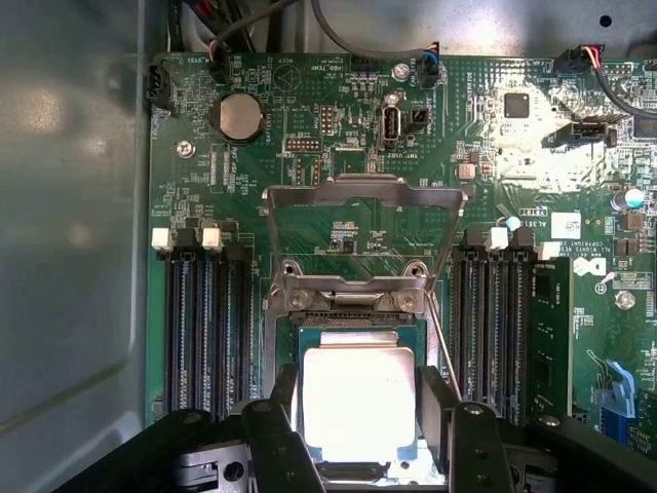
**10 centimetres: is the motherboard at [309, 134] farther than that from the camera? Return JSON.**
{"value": true}

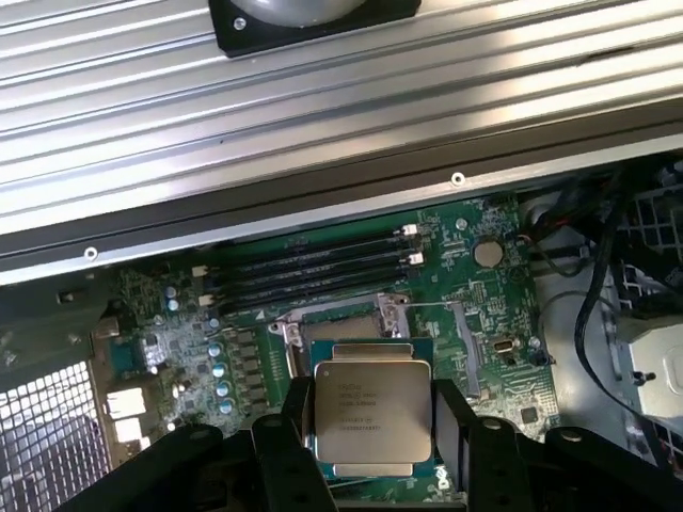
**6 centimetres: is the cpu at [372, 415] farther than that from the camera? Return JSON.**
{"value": true}

